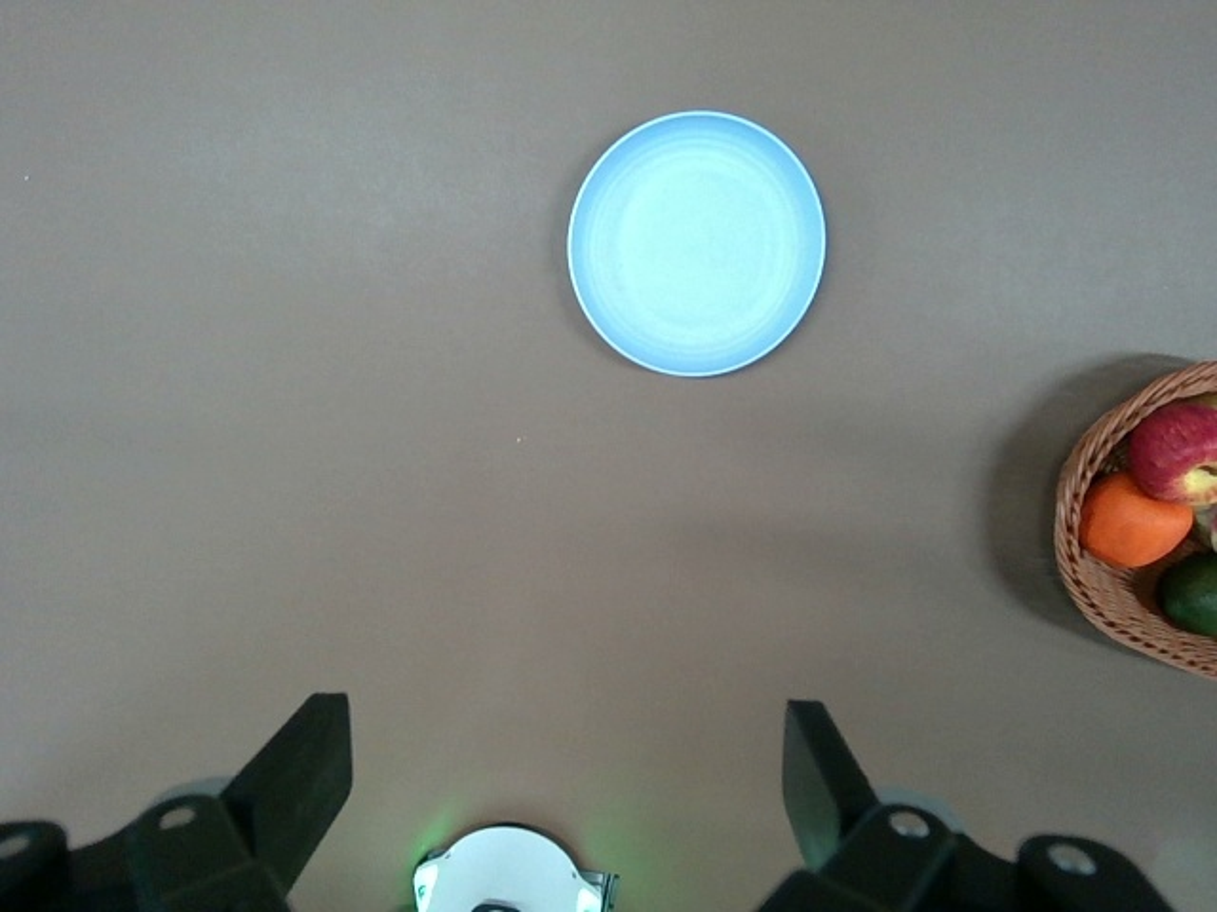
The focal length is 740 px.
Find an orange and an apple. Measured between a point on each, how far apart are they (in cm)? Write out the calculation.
Orange: at (1130, 531), depth ≈ 55.5 cm
Apple: at (1172, 445), depth ≈ 51.4 cm
Difference in the image plane ≈ 6.4 cm
Depth difference = 55.5 − 51.4 = 4.1 cm
Distance = √(difference in the image plane² + depth difference²) = √(6.4² + 4.1²) = 7.6 cm
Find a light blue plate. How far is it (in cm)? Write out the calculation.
Position in the image: (695, 242)
Edge pixels: (695, 111), (695, 375)
Apparent span = 375 − 111 = 264 px
Actual span ≈ 19.8 cm
Depth = focal length × actual span ÷ apparent span = 740 × 19.8 ÷ 264 = 55.5 cm
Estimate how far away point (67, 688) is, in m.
0.707
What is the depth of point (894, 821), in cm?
10.6
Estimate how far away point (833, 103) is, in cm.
56.3
